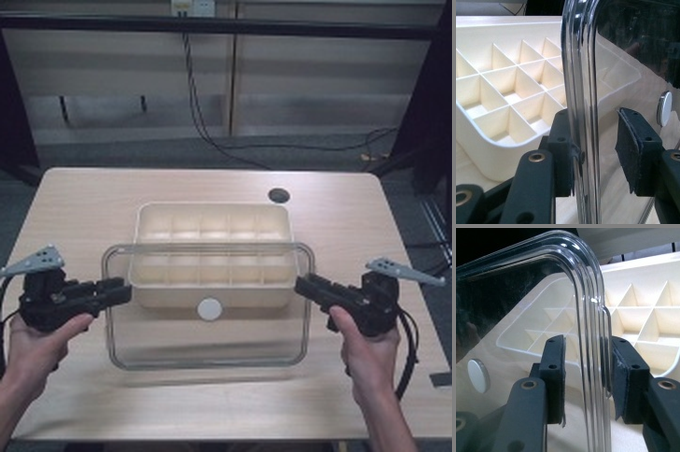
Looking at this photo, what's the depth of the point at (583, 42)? 7.0 cm
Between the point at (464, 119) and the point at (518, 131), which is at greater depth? the point at (518, 131)
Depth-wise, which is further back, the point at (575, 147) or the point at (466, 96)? the point at (466, 96)
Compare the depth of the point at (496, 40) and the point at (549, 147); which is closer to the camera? the point at (549, 147)
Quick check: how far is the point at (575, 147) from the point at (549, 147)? 1.1 cm
